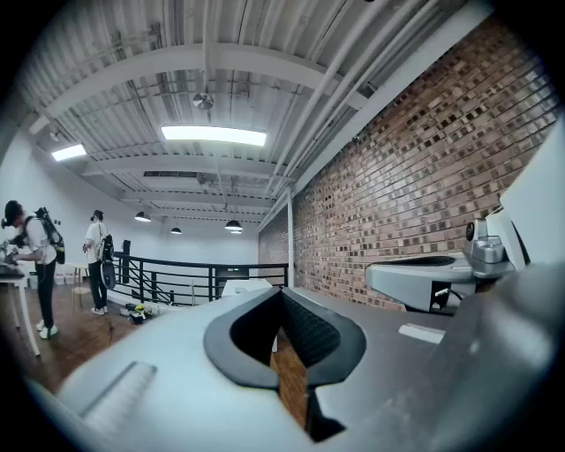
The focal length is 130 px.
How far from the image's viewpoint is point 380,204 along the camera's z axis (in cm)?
98.3

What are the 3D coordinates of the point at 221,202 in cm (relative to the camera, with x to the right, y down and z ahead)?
(-193.2, -68.2, 396.1)

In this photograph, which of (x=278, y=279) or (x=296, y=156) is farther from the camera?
(x=278, y=279)

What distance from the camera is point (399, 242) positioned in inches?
31.93

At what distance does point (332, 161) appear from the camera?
1.62 metres

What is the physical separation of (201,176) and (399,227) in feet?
11.44

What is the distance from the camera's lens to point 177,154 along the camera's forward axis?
203.1cm

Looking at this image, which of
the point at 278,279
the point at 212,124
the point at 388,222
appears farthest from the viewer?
the point at 278,279

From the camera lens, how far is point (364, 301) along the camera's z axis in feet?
3.38

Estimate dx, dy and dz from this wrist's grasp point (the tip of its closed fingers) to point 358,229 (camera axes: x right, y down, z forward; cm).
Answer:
(73.7, 0.3, 109.2)

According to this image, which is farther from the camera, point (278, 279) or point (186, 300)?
point (186, 300)

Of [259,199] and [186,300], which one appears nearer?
[259,199]

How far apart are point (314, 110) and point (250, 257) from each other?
21.441 ft

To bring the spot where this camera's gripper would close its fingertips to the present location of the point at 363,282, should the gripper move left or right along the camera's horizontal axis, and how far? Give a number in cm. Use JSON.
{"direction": "right", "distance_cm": 74.0}

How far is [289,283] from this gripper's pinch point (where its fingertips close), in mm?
2493

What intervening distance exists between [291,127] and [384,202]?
1741 mm

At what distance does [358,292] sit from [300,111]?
2335 mm

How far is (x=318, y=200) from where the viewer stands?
1928mm

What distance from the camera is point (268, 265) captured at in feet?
8.06

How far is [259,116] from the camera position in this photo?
1598 mm

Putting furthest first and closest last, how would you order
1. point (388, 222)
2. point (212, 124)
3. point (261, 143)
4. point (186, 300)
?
point (186, 300), point (261, 143), point (212, 124), point (388, 222)

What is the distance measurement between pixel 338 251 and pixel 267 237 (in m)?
3.96

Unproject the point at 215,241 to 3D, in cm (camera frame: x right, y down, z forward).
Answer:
(-334.8, 86.8, 627.5)

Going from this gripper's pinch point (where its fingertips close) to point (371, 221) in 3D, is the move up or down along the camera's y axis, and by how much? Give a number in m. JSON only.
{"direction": "up", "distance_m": 0.081}

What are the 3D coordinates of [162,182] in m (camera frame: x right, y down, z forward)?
(-2.713, -0.953, 2.358)

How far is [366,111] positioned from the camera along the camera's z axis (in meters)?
1.02

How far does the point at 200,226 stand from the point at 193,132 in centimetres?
609.7
